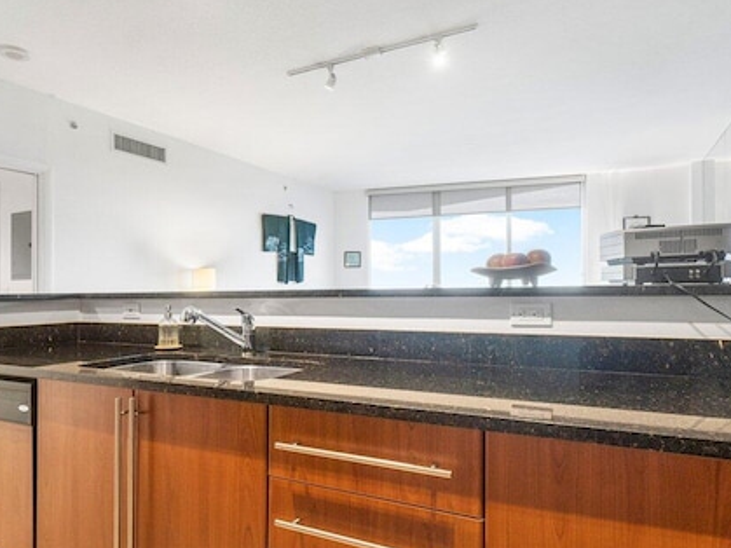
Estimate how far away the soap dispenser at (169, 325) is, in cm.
213.9
